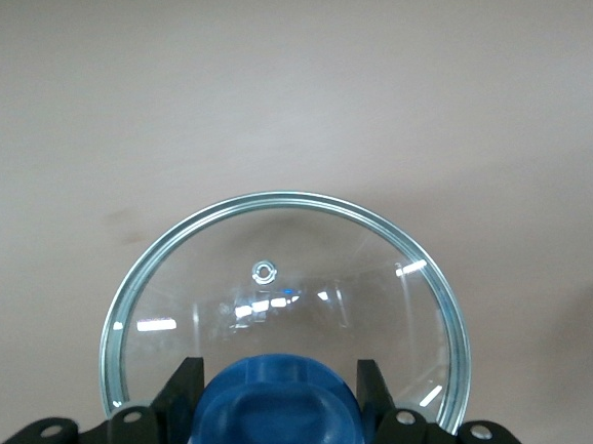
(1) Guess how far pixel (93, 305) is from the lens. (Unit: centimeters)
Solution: Pixel (93, 305) has a depth from the camera of 35 cm.
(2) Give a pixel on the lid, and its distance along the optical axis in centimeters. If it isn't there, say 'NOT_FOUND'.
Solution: (281, 272), 32 cm
